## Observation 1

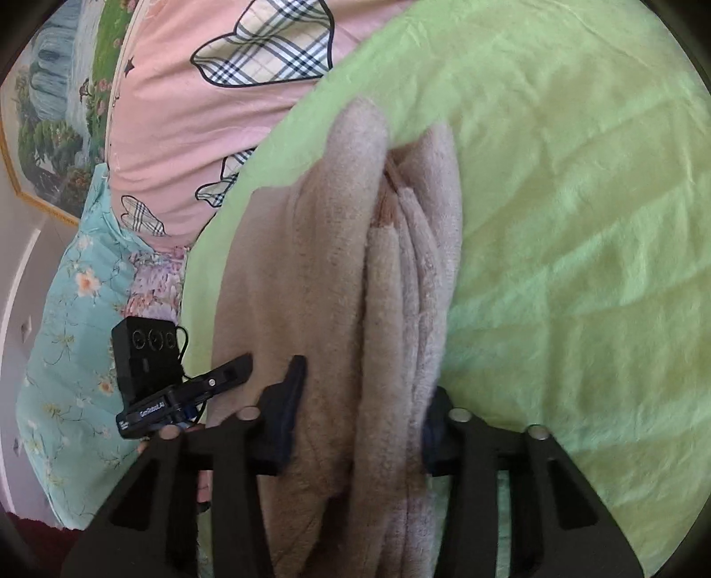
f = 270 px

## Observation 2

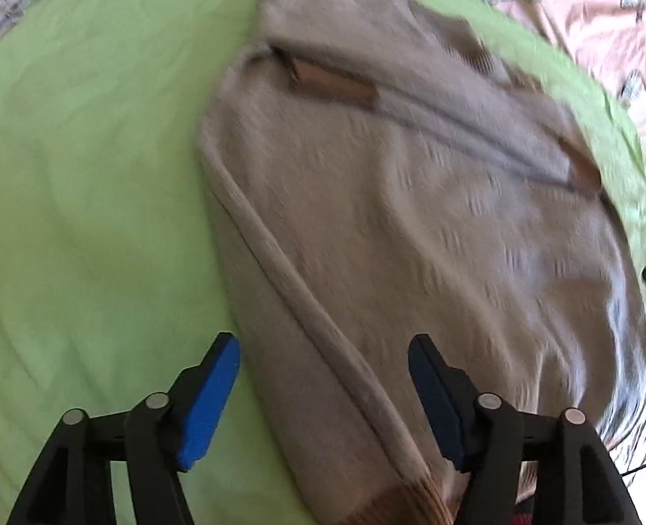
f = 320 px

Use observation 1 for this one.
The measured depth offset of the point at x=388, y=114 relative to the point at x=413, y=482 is 11.4 centimetres.
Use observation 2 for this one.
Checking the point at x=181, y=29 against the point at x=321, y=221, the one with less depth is the point at x=321, y=221.
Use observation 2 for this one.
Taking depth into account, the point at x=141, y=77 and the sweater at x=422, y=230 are 23.0 centimetres apart.
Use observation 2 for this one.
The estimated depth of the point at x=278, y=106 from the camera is 19.3 centimetres.
